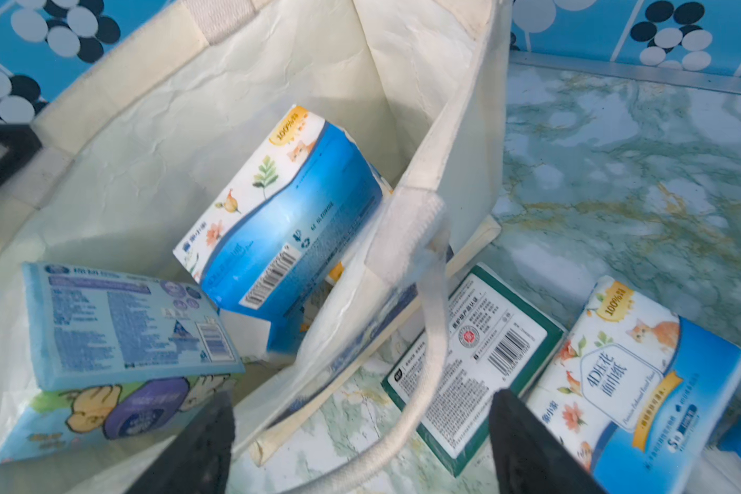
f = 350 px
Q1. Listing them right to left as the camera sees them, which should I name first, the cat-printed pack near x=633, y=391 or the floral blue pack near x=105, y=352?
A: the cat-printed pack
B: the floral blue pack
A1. A

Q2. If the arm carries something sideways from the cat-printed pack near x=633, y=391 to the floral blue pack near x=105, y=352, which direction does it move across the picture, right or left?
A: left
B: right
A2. A

